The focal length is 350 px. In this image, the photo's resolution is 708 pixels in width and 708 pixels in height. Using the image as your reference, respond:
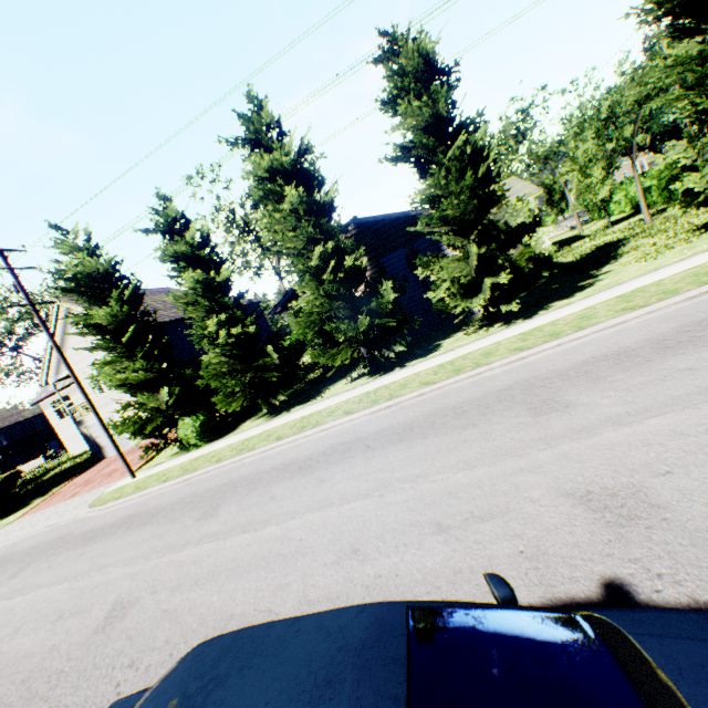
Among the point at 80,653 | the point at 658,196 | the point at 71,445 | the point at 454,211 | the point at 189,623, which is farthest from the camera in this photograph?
the point at 71,445

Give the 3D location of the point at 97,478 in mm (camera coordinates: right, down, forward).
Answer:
(-15588, 7575, 21547)

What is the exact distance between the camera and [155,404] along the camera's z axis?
16328mm

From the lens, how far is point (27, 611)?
8.09 meters

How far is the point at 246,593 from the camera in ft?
17.0

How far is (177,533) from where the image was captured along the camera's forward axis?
8414 mm

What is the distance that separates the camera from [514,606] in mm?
1987

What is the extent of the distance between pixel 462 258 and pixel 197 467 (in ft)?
40.9

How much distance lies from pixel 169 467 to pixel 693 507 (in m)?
16.9

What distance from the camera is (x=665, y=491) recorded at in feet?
12.1

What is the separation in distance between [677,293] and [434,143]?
8.34 meters

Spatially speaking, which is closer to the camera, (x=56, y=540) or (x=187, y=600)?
(x=187, y=600)

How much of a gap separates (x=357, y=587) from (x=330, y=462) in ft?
13.3

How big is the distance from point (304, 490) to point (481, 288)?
9456 mm

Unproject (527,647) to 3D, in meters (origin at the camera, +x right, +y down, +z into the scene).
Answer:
(0.84, 1.43, 1.72)

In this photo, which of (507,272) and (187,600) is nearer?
(187,600)

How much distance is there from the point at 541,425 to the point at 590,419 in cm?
70

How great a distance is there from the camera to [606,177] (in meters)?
24.5

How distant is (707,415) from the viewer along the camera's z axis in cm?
442

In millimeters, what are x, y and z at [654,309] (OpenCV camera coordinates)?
(7026, -1048, 8281)

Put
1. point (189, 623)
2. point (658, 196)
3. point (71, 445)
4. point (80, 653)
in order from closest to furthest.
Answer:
point (189, 623) < point (80, 653) < point (658, 196) < point (71, 445)

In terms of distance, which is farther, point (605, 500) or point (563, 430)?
point (563, 430)

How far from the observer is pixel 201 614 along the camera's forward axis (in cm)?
519
